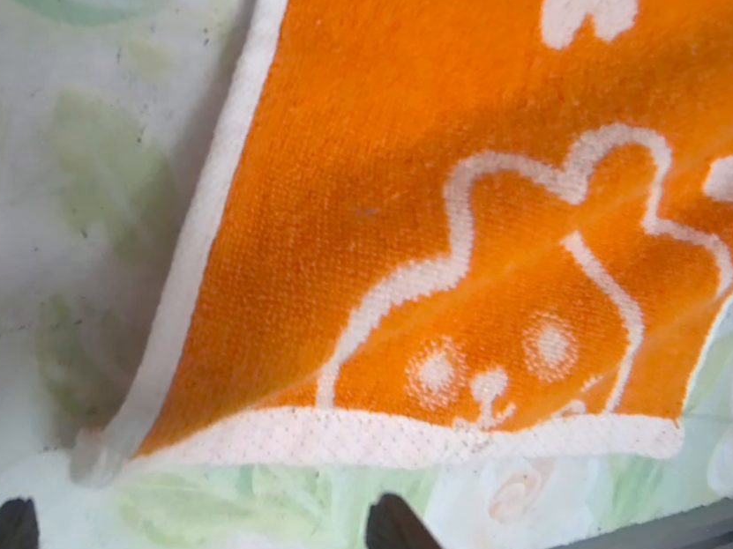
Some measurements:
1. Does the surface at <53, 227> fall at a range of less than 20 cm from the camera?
Yes.
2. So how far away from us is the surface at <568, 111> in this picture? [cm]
17.6 cm.
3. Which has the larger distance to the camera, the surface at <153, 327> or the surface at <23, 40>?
The surface at <153, 327>.
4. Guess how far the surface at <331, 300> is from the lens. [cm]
13.8 cm.
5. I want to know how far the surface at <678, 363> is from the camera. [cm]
26.6 cm.
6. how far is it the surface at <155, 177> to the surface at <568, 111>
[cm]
11.6 cm.
